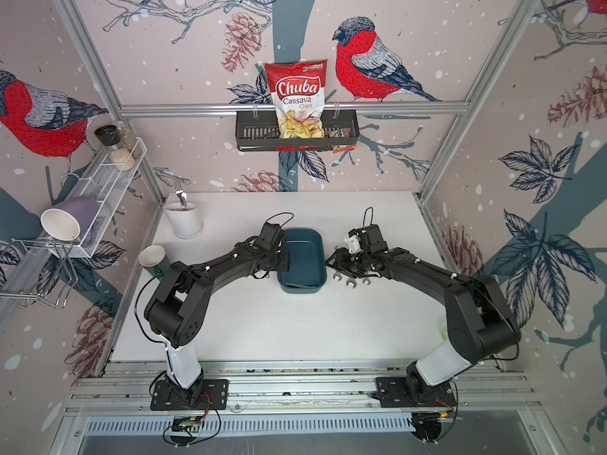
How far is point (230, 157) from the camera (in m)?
1.134
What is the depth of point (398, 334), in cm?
84.3
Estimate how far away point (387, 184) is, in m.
1.234
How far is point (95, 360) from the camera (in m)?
0.847
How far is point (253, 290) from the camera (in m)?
0.945
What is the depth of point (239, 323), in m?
0.875
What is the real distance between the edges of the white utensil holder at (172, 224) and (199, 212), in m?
0.121
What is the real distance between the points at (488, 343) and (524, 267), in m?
0.471
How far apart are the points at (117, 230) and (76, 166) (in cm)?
26.9
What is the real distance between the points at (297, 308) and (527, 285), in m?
0.649
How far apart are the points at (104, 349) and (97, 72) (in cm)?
85.9
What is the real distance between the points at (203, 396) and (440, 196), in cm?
119.0
